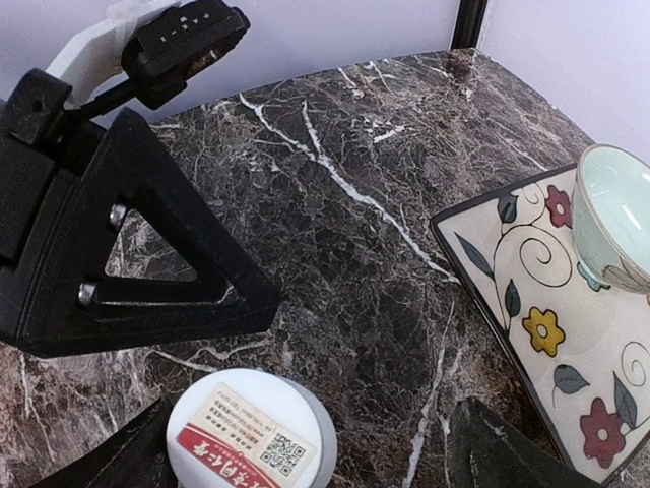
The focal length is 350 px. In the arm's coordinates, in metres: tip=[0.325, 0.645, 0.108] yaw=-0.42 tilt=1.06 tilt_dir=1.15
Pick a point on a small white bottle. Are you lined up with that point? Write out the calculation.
Small white bottle: at (247, 427)
Spot straight below the gripper: (316, 421)
Gap right in the picture ≈ -0.017 m
Gap up in the picture ≈ -0.004 m
Picture right, in the arm's axes = (cos(yaw), sin(yaw)) = (cos(-0.42), sin(-0.42)) = (0.913, -0.408)
Picture up, in the arm's axes = (-sin(yaw), cos(yaw)) = (0.408, 0.913)
Move = gap right * picture right + gap up * picture up = -0.017 * (0.913, -0.408) + (-0.004) * (0.408, 0.913) = (-0.017, 0.003) m
New position = tip + move = (0.325, 0.645) + (-0.017, 0.003) = (0.308, 0.648) m
Distance to move = sqrt((-0.017)^2 + 0.003^2) = 0.017 m
Lined up (within 0.02 m)? 0.017 < 0.02, so yes
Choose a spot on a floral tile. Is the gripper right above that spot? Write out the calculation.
Floral tile: at (574, 334)
Spot straight below the gripper: (316, 421)
Gap right in the picture ≈ 0.168 m
Gap up in the picture ≈ 0.045 m
Picture right, in the arm's axes = (cos(yaw), sin(yaw)) = (cos(-0.42), sin(-0.42)) = (0.913, -0.408)
Picture up, in the arm's axes = (-sin(yaw), cos(yaw)) = (0.408, 0.913)
Move = gap right * picture right + gap up * picture up = 0.168 * (0.913, -0.408) + 0.045 * (0.408, 0.913) = (0.172, -0.027) m
New position = tip + move = (0.325, 0.645) + (0.172, -0.027) = (0.497, 0.618) m
Distance to move = sqrt(0.172^2 + (-0.027)^2) = 0.174 m
Lined up (within 0.02 m)? 0.174 >= 0.02, so no
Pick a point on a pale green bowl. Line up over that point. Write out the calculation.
Pale green bowl: at (610, 208)
Spot straight below the gripper: (316, 421)
Gap right in the picture ≈ 0.222 m
Gap up in the picture ≈ 0.124 m
Picture right, in the arm's axes = (cos(yaw), sin(yaw)) = (cos(-0.42), sin(-0.42)) = (0.913, -0.408)
Picture up, in the arm's axes = (-sin(yaw), cos(yaw)) = (0.408, 0.913)
Move = gap right * picture right + gap up * picture up = 0.222 * (0.913, -0.408) + 0.124 * (0.408, 0.913) = (0.253, 0.023) m
New position = tip + move = (0.325, 0.645) + (0.253, 0.023) = (0.578, 0.668) m
Distance to move = sqrt(0.253^2 + 0.023^2) = 0.254 m
Lined up before the move (within 0.02 m)? 0.254 >= 0.02, so no
